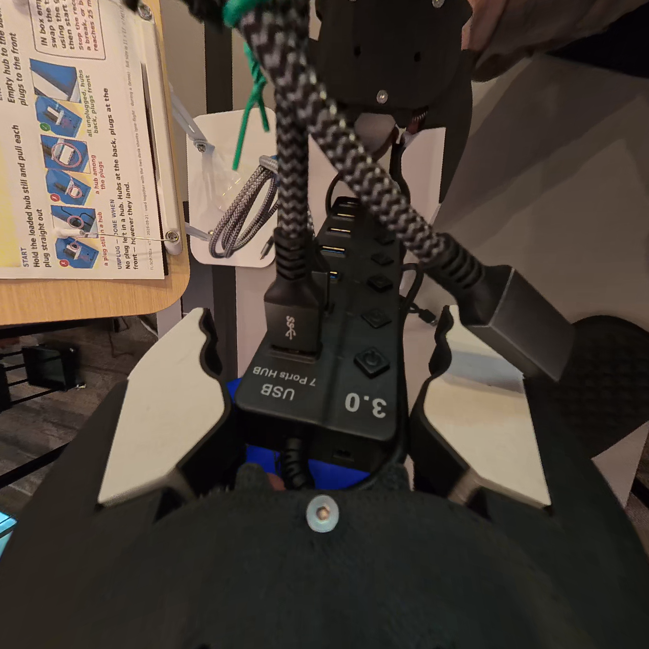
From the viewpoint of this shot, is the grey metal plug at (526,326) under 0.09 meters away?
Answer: Yes.
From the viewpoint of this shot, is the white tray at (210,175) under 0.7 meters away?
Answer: Yes.
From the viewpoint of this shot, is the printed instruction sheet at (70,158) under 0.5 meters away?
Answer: Yes.
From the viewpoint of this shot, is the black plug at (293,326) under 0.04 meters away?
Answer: No.
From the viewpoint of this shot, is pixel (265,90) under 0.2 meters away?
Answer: No.
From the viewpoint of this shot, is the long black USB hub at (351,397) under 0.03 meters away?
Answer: No.
